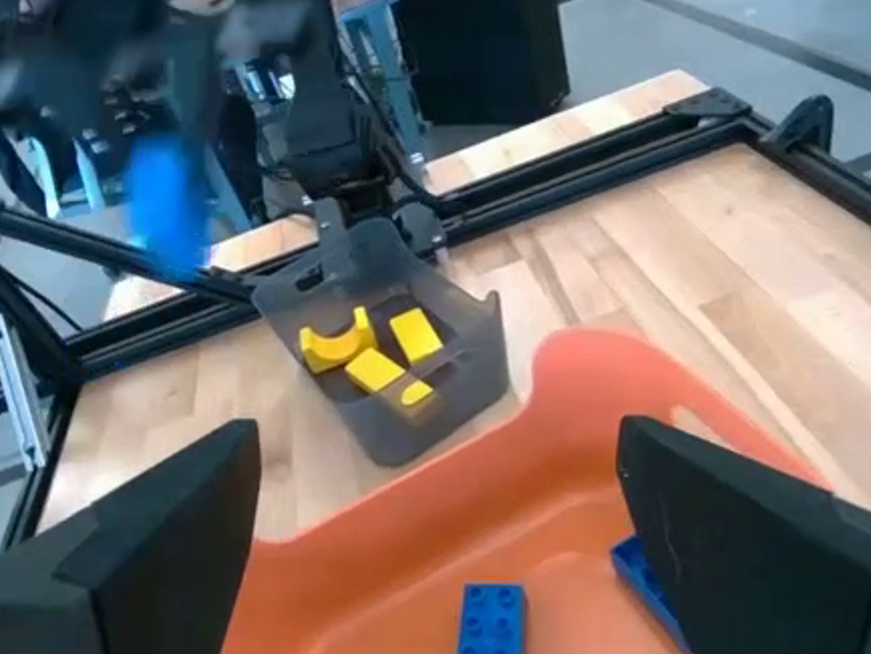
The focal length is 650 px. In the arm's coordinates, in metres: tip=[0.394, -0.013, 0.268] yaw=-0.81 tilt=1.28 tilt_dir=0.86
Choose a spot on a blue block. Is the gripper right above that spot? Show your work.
Blue block: pixel (493, 618)
Spot straight below the gripper: below the image
Offset right in the image ≈ -0.037 m
Offset up in the image ≈ 0.104 m
Image right, in the arm's axes = (cos(yaw), sin(yaw)) = (cos(-0.81), sin(-0.81)) = (0.689, -0.724)
Image up, in the arm's axes = (-sin(yaw), cos(yaw)) = (0.724, 0.689)
Move = offset right * image right + offset up * image up = -0.037 * (0.689, -0.724) + 0.104 * (0.724, 0.689) = (0.050, 0.098) m
Goal = tip + move = (0.394, -0.013) + (0.050, 0.098) = (0.444, 0.085) m
Length of the move = sqrt(0.050^2 + 0.098^2) = 0.110 m
Lined up (within 0.02 m)? 0.110 >= 0.02, so no
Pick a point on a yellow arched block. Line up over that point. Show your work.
Yellow arched block: pixel (328, 351)
Spot straight below the gripper: below the image
Offset right in the image ≈ -0.144 m
Offset up in the image ≈ 0.349 m
Image right, in the arm's axes = (cos(yaw), sin(yaw)) = (cos(-0.81), sin(-0.81)) = (0.689, -0.724)
Image up, in the arm's axes = (-sin(yaw), cos(yaw)) = (0.724, 0.689)
Move = offset right * image right + offset up * image up = -0.144 * (0.689, -0.724) + 0.349 * (0.724, 0.689) = (0.153, 0.345) m
Goal = tip + move = (0.394, -0.013) + (0.153, 0.345) = (0.547, 0.332) m
Length of the move = sqrt(0.153^2 + 0.345^2) = 0.377 m
Lined up before moving (within 0.02 m)? 0.377 >= 0.02, so no
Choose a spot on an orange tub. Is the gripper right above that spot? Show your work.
Orange tub: pixel (505, 512)
Spot straight below the gripper: below the image
Offset right in the image ≈ -0.021 m
Offset up in the image ≈ 0.168 m
Image right, in the arm's axes = (cos(yaw), sin(yaw)) = (cos(-0.81), sin(-0.81)) = (0.689, -0.724)
Image up, in the arm's axes = (-sin(yaw), cos(yaw)) = (0.724, 0.689)
Move = offset right * image right + offset up * image up = -0.021 * (0.689, -0.724) + 0.168 * (0.724, 0.689) = (0.107, 0.131) m
Goal = tip + move = (0.394, -0.013) + (0.107, 0.131) = (0.501, 0.118) m
Length of the move = sqrt(0.107^2 + 0.131^2) = 0.169 m
Lined up (within 0.02 m)? 0.169 >= 0.02, so no
